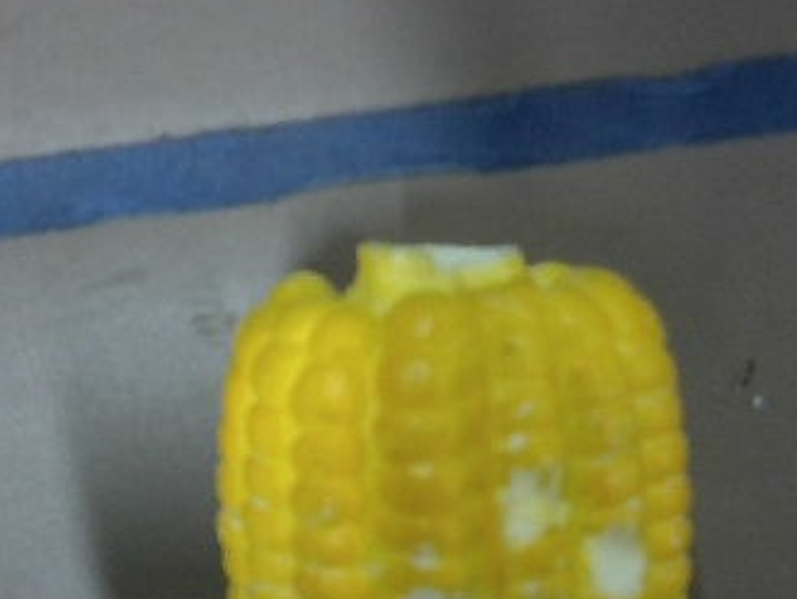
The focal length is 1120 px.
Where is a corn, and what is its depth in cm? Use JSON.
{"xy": [456, 488], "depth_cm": 11.2}
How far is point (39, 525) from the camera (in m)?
0.167
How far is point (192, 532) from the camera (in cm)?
16.7
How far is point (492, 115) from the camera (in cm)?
15.7
